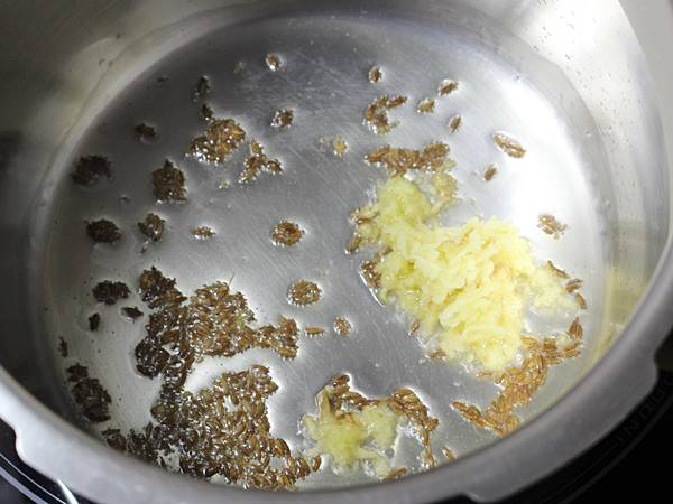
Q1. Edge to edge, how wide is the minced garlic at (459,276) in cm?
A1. It measures about 3.8 centimeters.

